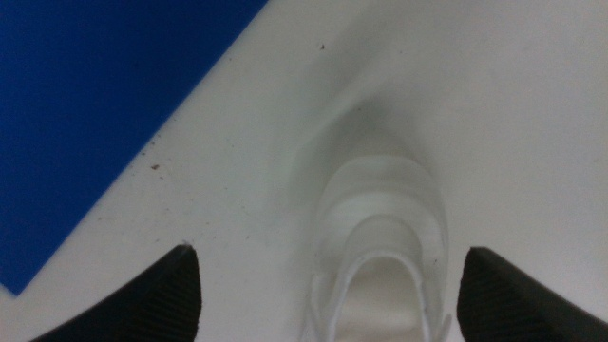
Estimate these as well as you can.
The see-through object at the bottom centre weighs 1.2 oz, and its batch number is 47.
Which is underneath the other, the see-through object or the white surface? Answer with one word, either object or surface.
Surface

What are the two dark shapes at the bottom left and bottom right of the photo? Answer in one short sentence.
They are the black fingertips of the gripper.

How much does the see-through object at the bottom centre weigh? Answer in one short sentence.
The see-through object weighs 1.2 oz.

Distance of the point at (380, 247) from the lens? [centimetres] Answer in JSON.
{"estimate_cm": 14.9}

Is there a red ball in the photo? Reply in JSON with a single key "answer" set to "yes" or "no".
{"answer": "no"}

